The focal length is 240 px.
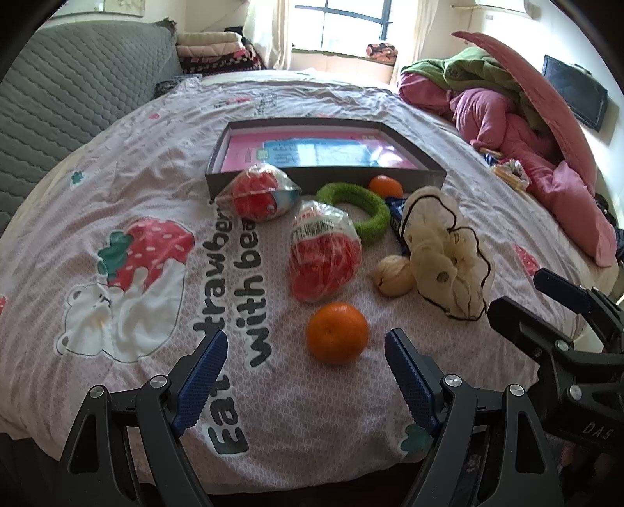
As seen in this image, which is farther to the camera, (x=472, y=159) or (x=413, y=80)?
(x=413, y=80)

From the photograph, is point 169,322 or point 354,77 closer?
point 169,322

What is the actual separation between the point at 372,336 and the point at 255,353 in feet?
0.260

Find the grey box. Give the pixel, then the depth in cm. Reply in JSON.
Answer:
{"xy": [331, 176], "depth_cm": 25.0}

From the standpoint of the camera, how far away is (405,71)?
2.639 ft

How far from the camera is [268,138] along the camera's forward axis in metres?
0.376

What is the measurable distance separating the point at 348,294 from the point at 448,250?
88 mm

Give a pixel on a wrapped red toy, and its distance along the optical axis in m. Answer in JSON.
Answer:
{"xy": [323, 255], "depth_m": 0.158}

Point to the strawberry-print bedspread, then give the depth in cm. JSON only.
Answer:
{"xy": [116, 187], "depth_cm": 25.7}

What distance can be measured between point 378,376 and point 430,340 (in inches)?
1.89

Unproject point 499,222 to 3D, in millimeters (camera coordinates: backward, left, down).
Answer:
(-268, -282, -67)

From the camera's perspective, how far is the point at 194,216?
219 mm

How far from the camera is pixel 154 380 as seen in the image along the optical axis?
0.068 m

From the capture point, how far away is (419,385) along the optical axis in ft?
0.243

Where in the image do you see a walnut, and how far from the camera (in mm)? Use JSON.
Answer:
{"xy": [394, 276], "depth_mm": 174}

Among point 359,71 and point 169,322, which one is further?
point 359,71

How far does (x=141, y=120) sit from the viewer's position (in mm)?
458

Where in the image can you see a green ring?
(358,212)

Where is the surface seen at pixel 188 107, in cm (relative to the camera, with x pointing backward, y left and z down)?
(-50.4, 33.8, -44.9)

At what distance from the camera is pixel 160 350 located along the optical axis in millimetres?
135

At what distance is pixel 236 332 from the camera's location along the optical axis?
0.504 ft

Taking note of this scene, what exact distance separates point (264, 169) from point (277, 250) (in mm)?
72
